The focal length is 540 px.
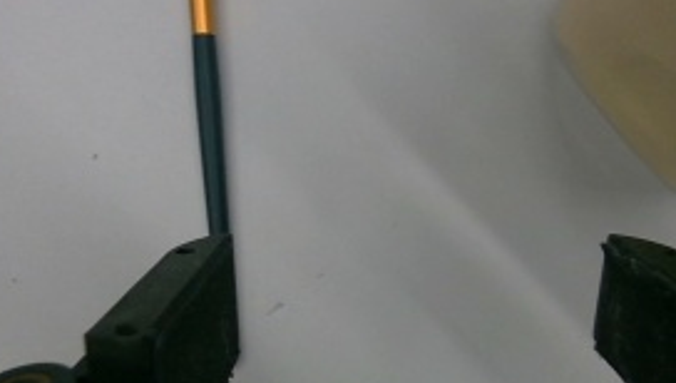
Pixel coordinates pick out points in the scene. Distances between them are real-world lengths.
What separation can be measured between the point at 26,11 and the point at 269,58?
8.1 cm

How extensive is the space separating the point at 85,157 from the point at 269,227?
6.5 cm

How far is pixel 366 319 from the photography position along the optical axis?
7.02 inches

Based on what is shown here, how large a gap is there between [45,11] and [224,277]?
139 mm

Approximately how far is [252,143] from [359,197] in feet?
0.129

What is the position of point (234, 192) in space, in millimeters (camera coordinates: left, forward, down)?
(34, 181, 1)

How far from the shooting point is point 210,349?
8.5 cm

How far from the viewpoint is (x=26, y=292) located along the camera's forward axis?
7.34 inches

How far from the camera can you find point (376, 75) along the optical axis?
178mm

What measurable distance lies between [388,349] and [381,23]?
0.107m

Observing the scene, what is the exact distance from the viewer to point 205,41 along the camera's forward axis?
17.7 cm

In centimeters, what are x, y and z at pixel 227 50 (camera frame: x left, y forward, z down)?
(3.5, 18.1, -4.5)

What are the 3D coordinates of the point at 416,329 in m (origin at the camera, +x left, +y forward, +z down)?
(-0.026, 0.177, 0.046)

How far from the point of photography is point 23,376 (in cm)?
6.7

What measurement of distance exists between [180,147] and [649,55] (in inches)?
5.44

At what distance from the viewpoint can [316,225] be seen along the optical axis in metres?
0.179

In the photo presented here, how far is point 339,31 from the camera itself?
0.586 feet

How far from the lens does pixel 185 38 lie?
7.17 inches
